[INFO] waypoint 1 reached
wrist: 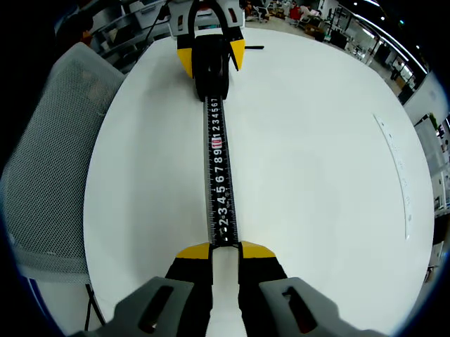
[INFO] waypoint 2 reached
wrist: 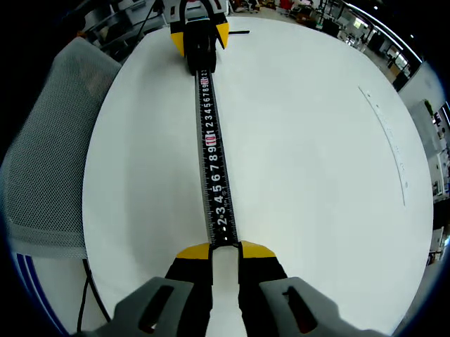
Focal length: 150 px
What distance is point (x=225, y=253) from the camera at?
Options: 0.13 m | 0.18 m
0.13 m
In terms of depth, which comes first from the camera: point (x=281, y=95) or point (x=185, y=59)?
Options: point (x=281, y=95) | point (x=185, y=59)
point (x=281, y=95)
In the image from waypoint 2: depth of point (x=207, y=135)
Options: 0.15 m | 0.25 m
0.15 m
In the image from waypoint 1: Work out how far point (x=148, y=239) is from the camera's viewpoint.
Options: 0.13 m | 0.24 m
0.13 m
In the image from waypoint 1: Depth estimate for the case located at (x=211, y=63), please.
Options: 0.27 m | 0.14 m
0.14 m
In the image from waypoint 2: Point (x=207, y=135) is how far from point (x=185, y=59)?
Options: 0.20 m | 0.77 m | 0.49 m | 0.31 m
0.20 m
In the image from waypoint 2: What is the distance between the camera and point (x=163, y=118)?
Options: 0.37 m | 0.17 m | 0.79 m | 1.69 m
0.17 m
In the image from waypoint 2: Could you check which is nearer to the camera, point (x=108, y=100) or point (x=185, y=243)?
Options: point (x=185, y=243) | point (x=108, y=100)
point (x=185, y=243)
